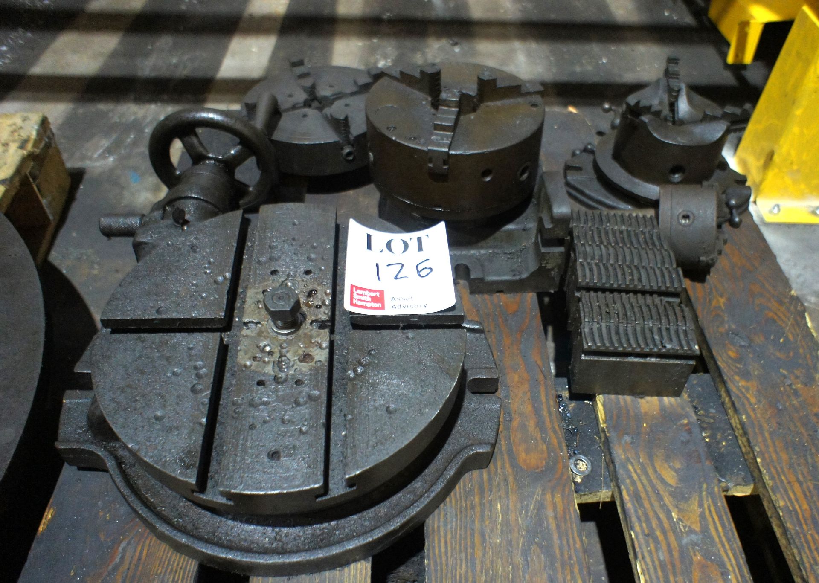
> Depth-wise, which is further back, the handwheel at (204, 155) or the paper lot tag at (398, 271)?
handwheel
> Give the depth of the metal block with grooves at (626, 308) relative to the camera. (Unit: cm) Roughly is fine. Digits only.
78
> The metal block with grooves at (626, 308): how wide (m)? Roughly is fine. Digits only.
0.11
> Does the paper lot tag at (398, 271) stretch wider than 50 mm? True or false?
true
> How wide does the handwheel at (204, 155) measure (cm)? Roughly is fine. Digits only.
14
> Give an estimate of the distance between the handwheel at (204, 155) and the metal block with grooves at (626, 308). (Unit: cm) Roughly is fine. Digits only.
49
